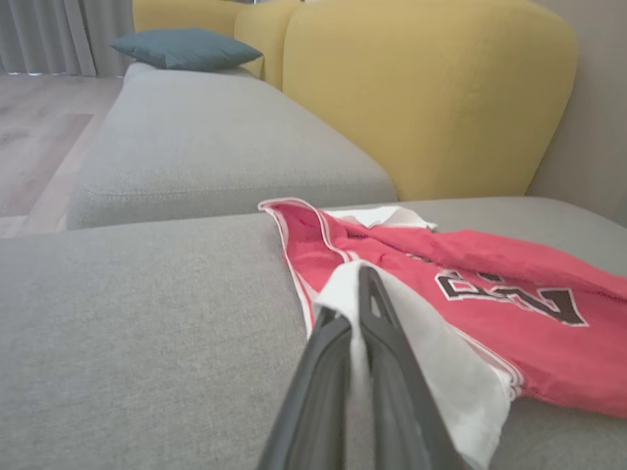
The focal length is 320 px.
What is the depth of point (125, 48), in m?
1.32
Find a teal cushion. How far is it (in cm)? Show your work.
Pixel: (179, 49)
Edge pixels: (114, 43), (261, 54)
Span in the image = √((261 − 114)² + (54 − 43)²) = 147 px
Physical span ≈ 63.0 cm
Depth = focal length × physical span ÷ span in the image = 320 × 63.0 ÷ 147 = 137.1 cm
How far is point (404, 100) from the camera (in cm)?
65.7
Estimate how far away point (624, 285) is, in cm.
26.5
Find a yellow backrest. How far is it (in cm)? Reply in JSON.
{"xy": [435, 77], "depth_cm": 57.6}
